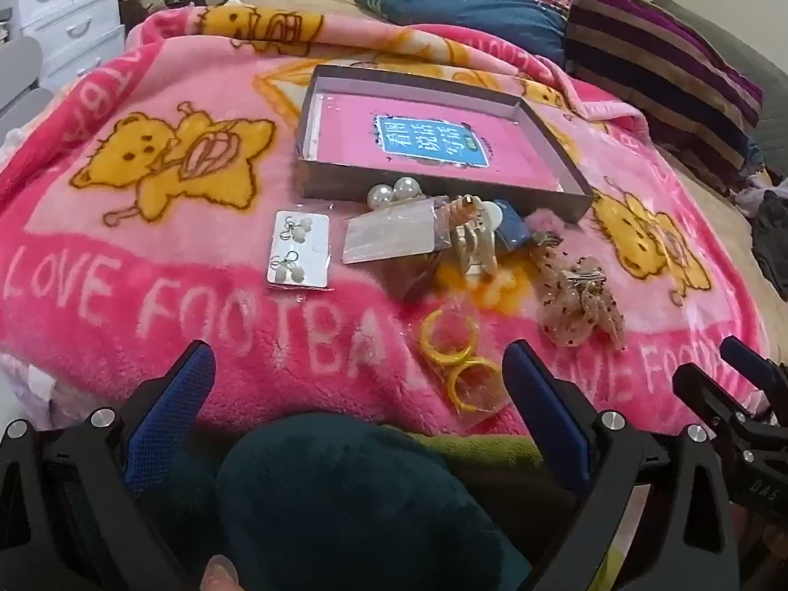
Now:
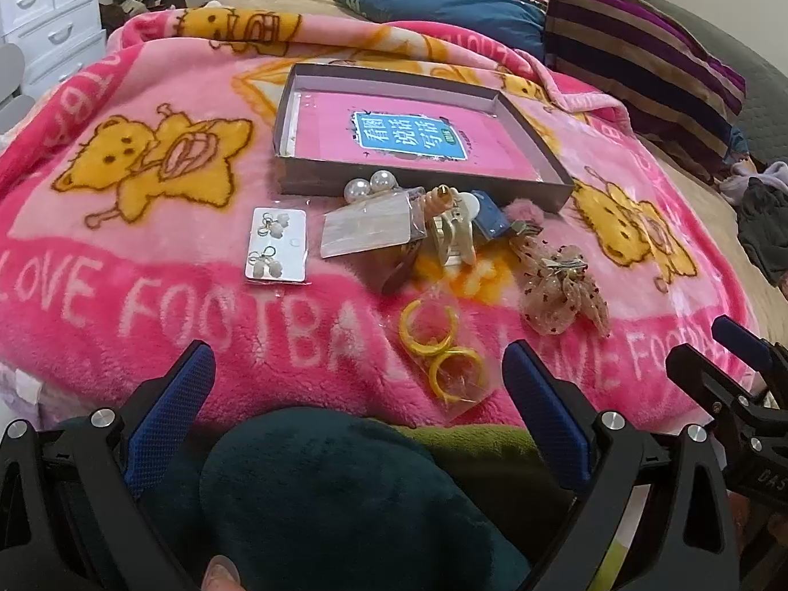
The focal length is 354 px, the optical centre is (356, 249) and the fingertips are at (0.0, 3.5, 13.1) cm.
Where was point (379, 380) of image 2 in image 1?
[398, 388]
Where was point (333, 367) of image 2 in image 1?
[353, 374]
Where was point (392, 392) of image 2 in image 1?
[410, 401]
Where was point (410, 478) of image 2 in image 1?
[425, 486]
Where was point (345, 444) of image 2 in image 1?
[363, 452]
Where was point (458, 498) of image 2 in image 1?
[470, 506]
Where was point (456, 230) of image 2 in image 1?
[478, 239]
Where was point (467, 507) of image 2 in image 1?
[478, 516]
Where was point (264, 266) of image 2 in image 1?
[286, 271]
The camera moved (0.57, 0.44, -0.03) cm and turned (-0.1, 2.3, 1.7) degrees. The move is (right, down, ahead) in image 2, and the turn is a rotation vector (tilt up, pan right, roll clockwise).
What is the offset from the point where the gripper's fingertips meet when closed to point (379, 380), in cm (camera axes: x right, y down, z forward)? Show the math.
In image 1: (398, 388)
Lens distortion: small
Without the rotation = (398, 388) rotated by (0.1, -2.3, -1.7) degrees = (388, 386)
Disparity in x = 388 - 379 = 9 px, too small to triangulate
Depth by eye ~ 20.5 cm
Right of the camera ~ 1.4 cm
Down from the camera ~ 8.0 cm
From the fingertips = (right, down, depth) - fingertips = (1.4, 8.0, 20.5) - (0.0, 3.5, 13.1) = (1.4, 4.5, 7.4) cm
Between the fingers? no
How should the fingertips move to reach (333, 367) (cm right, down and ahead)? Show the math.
In image 1: (353, 374)
Lens distortion: small
Without the rotation = (353, 374) rotated by (0.1, -2.3, -1.7) degrees = (342, 374)
Disparity in x = 342 - 333 = 9 px, too small to triangulate
Depth by eye ~ 21.0 cm
Right of the camera ~ -1.5 cm
Down from the camera ~ 7.3 cm
From the fingertips = (right, down, depth) - fingertips = (-1.5, 7.3, 21.0) - (0.0, 3.5, 13.1) = (-1.5, 3.8, 7.9) cm
Between the fingers? no
